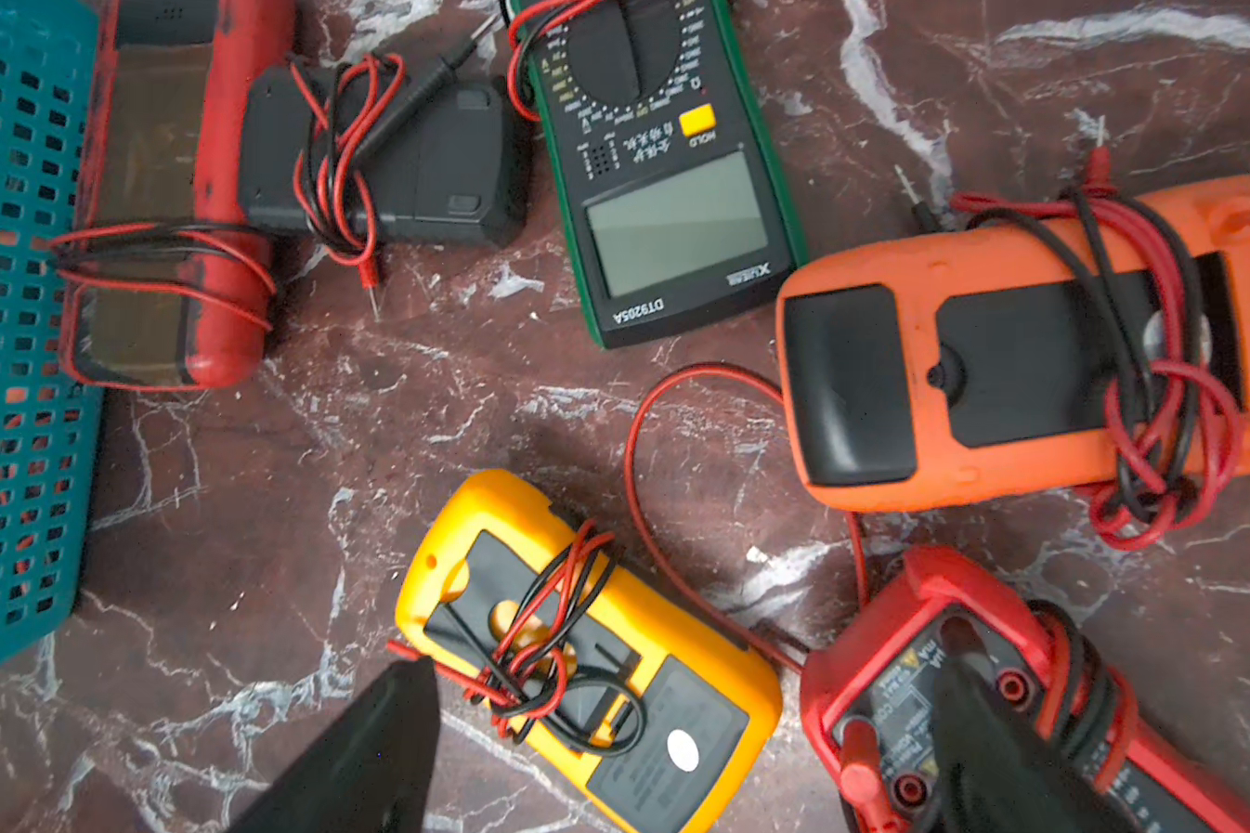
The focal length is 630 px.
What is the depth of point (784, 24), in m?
0.26
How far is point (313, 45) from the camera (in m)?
0.31
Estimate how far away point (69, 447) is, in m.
0.30
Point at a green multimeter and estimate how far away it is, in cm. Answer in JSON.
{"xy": [685, 244], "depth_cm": 23.3}
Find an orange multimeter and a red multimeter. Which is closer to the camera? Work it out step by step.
Orange multimeter: pixel (655, 732), depth ≈ 21.7 cm
Red multimeter: pixel (197, 24), depth ≈ 28.0 cm
Comparison: 21.7 < 28.0
Closer to the camera: orange multimeter
